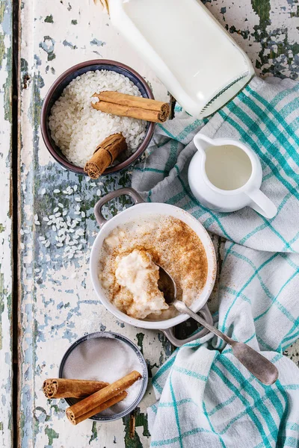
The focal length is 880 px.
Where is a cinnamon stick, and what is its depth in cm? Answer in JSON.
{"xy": [131, 106], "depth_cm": 86.4}
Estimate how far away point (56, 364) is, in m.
0.909
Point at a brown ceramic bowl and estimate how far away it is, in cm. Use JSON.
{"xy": [58, 92], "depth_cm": 89.0}
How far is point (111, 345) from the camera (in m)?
0.894
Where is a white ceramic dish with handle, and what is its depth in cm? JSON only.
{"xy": [136, 216], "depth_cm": 89.0}
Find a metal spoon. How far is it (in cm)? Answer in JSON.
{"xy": [236, 346], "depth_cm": 85.8}
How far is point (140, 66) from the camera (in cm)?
92.5
